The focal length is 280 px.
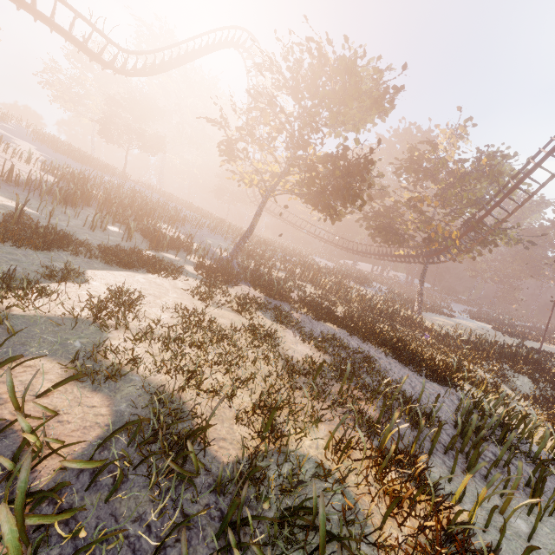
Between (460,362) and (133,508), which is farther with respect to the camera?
(460,362)

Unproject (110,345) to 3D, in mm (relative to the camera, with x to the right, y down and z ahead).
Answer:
(-3424, 1396, 5691)

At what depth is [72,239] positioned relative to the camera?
36.3ft

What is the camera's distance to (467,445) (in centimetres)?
728

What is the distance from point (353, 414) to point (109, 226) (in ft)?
49.1

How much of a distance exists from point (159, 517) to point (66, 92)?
5810cm

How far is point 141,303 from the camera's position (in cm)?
826

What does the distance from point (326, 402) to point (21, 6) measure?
27.7 metres

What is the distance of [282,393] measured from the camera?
20.9 feet

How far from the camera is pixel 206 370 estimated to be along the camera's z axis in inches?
253

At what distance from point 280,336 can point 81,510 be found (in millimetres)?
7560

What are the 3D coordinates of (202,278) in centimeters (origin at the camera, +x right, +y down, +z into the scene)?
(-352, 6, 1303)

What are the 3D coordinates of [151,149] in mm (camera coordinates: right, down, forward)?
(-18585, -18841, 40875)

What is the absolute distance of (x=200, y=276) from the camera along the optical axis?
13758 mm

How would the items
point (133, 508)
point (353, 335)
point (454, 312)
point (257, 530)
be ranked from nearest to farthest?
point (133, 508)
point (257, 530)
point (353, 335)
point (454, 312)

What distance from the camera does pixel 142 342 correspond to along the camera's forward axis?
640 cm

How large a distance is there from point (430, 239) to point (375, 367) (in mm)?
21874

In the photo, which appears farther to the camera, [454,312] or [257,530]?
[454,312]

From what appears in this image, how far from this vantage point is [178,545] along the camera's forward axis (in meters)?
2.98

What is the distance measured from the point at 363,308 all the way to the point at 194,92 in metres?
46.5

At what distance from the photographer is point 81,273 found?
8.54 m

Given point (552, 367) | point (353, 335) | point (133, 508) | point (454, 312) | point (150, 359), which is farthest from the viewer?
point (454, 312)
